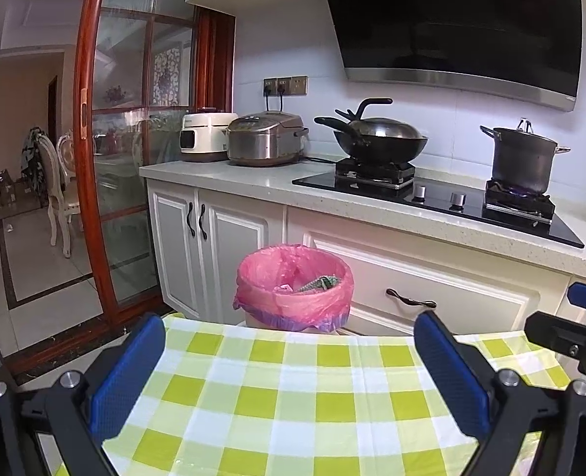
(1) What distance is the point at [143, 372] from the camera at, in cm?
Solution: The point at [143, 372] sits about 9.0 cm away.
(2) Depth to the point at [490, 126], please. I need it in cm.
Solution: Depth: 90.1 cm.
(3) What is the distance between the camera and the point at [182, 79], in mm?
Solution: It's about 1403 mm away.
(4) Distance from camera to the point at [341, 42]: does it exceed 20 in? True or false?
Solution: True
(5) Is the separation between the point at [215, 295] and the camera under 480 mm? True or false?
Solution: False
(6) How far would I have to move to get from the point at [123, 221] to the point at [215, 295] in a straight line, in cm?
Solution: 66.5 cm or so.
